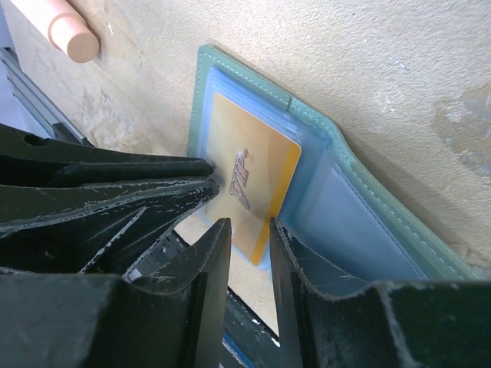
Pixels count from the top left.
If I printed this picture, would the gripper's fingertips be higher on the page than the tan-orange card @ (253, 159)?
No
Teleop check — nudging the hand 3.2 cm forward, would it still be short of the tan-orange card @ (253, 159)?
No
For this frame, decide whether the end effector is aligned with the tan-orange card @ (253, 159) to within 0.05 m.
Yes
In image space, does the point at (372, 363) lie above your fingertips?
No
